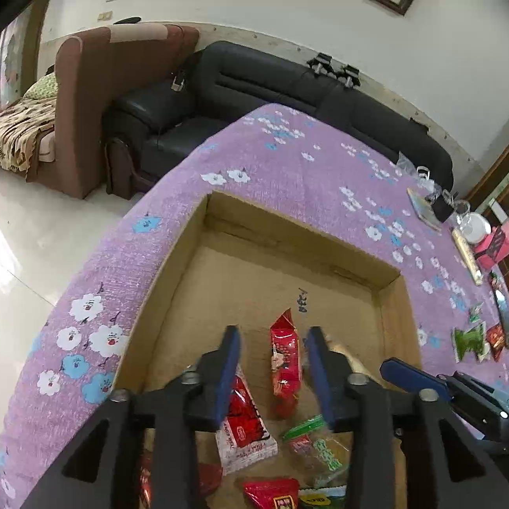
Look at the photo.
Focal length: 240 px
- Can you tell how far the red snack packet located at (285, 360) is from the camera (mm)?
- 135 mm
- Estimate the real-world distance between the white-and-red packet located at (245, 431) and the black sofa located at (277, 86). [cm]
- 143.8 cm
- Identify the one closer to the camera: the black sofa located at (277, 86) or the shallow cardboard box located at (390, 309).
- The shallow cardboard box
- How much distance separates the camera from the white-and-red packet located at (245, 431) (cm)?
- 10.7 cm
